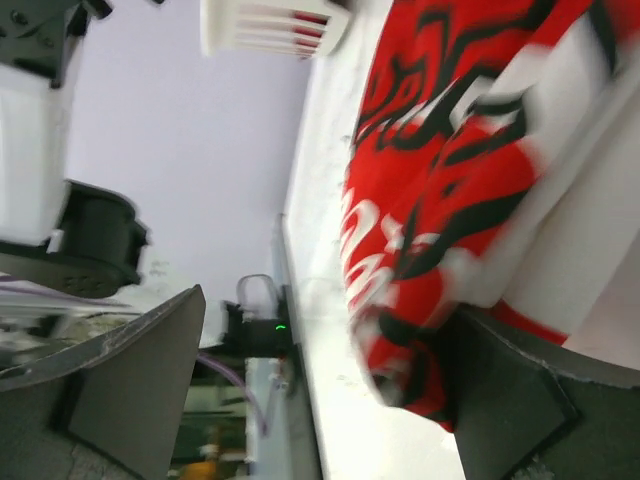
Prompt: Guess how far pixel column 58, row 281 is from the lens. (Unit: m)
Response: 0.351 m.

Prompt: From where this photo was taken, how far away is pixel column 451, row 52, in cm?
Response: 15.5 cm.

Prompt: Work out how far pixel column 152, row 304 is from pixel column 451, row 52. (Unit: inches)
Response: 15.5 in.

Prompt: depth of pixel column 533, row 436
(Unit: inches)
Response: 3.0 in.

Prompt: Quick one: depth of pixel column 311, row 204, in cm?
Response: 58.2 cm.

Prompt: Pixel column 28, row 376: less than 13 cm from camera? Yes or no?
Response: Yes.

